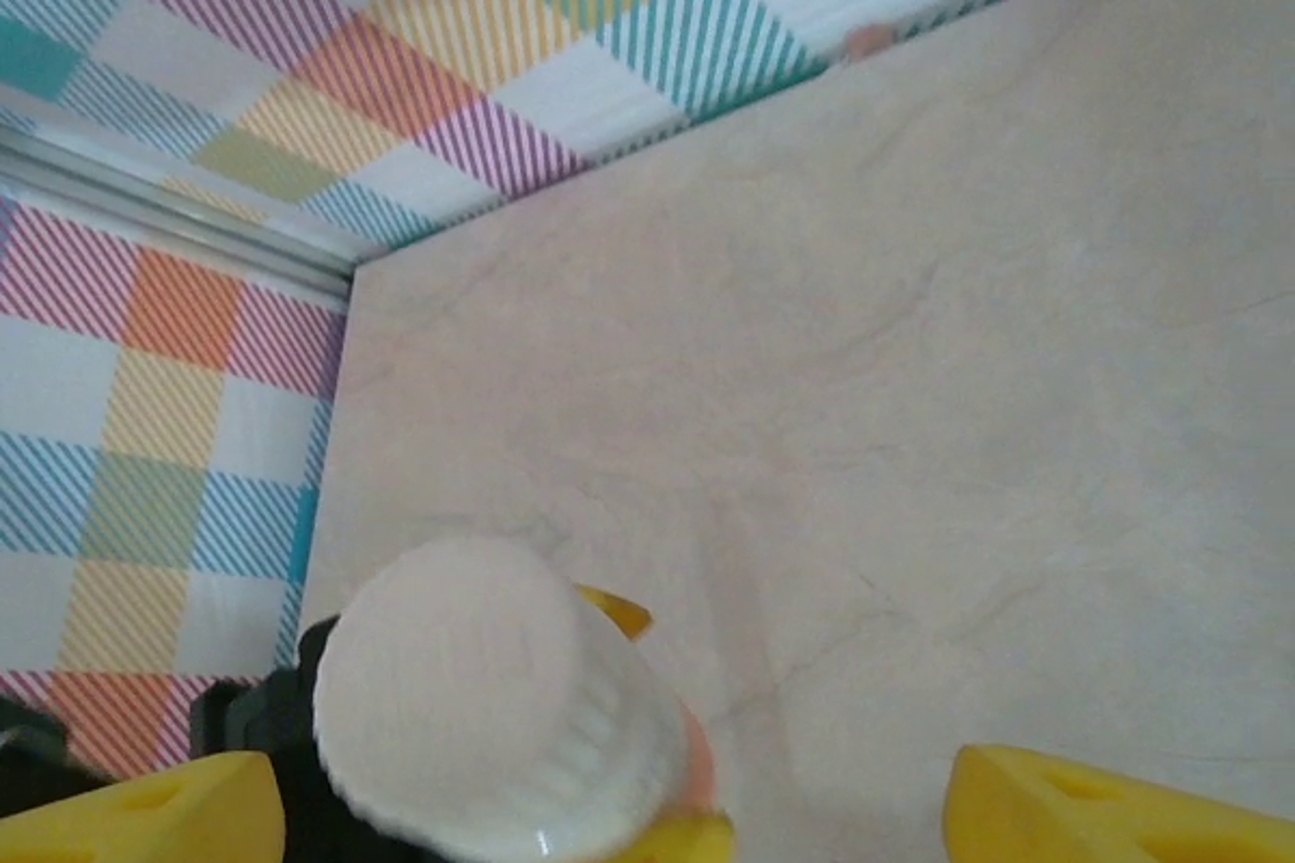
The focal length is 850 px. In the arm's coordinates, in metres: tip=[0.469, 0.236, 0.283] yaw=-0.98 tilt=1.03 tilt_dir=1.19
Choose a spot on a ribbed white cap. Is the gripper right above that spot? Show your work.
Ribbed white cap: pixel (493, 700)
Spot straight below the gripper: (1165, 770)
Error right in the picture: about -0.020 m
Error up in the picture: about 0.011 m
Picture right, in the arm's axes = (cos(yaw), sin(yaw)) = (cos(-0.98), sin(-0.98)) = (0.557, -0.830)
Picture up, in the arm's axes = (-sin(yaw), cos(yaw)) = (0.830, 0.557)
Move = error right * picture right + error up * picture up = -0.020 * (0.557, -0.830) + 0.011 * (0.830, 0.557) = (-0.002, 0.023) m
New position = tip + move = (0.469, 0.236) + (-0.002, 0.023) = (0.467, 0.259) m
Distance to move = sqrt((-0.002)^2 + 0.023^2) = 0.023 m
Lined up (within 0.02 m)? 0.023 >= 0.02, so no
